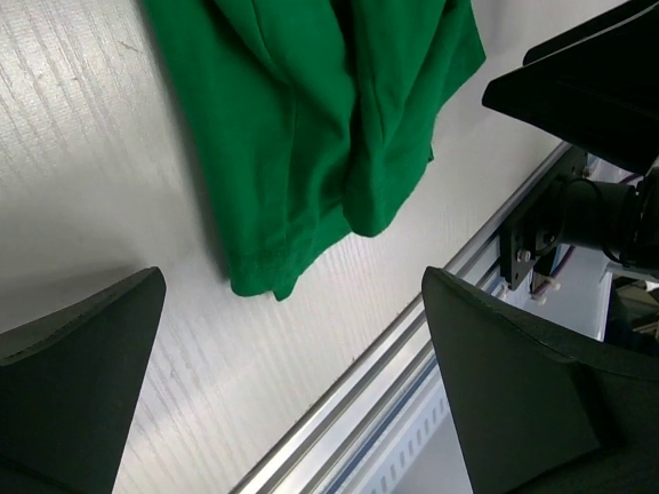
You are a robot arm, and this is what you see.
(1) How far should I advance the hand so its fingertips are level with the green t-shirt at column 314, row 58? Roughly is fine.
Solution: 6 cm from the fingertips.
